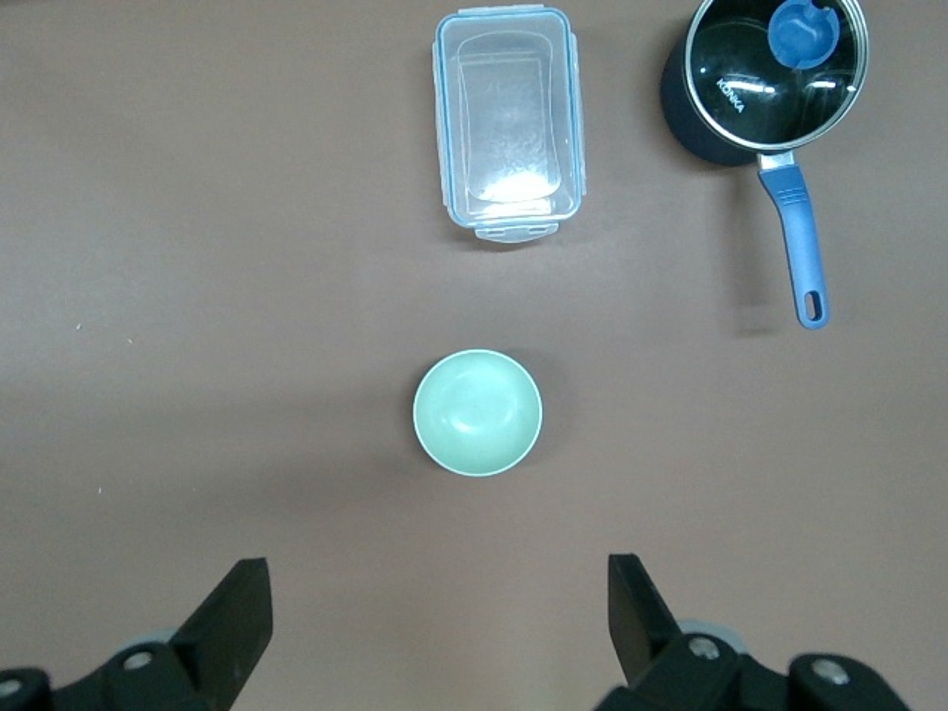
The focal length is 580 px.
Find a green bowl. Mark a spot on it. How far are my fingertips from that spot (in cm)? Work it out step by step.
Where the fingertips would meet: pixel (440, 566), depth ≈ 16.4 cm
Green bowl: pixel (479, 406), depth ≈ 63.3 cm
Forward = object depth − fingertip depth = 63.3 − 16.4 = 46.9 cm
Right of the fingertips ≈ 1.2 cm
Down from the fingertips ≈ -0.6 cm
Straight-line distance = √(forward² + right² + down²) = √(46.9² + 1.2² + (-0.6)²) = 46.9 cm
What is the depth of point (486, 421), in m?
0.635
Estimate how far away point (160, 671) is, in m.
0.100
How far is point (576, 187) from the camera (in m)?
0.566
